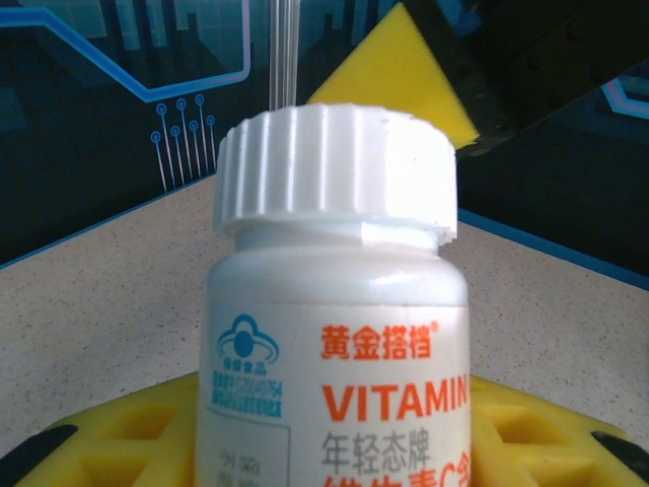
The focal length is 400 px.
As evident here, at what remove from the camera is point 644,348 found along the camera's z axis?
44.0cm

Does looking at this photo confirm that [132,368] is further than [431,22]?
Yes

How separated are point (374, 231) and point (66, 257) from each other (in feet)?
1.814

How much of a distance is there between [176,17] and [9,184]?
31.7 centimetres

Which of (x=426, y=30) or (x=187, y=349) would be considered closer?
(x=426, y=30)

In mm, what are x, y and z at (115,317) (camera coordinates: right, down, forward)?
(-225, 80, 421)

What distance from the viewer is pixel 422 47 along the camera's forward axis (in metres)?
0.141

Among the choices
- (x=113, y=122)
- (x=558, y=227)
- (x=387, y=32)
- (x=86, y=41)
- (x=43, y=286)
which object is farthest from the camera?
(x=558, y=227)

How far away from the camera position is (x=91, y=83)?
1.653 feet

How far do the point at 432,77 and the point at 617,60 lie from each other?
5.4 cm

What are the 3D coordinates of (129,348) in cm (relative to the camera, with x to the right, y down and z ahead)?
(-19.4, 10.5, 39.0)

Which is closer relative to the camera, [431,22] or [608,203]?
[431,22]

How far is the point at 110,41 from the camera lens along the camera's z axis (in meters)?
0.502

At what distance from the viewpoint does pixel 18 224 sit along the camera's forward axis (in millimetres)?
496

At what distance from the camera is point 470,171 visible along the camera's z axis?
652mm

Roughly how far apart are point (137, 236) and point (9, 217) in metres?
0.147

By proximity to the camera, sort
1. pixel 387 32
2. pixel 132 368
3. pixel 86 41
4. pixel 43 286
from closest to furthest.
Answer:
pixel 387 32, pixel 132 368, pixel 43 286, pixel 86 41

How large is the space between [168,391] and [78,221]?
587 mm

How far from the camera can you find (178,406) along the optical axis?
68 millimetres

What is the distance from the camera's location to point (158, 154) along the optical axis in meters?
0.625

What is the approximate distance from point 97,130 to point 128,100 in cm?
6.0

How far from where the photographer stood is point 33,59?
0.444m

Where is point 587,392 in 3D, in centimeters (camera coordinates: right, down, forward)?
(26.1, 14.8, 38.8)
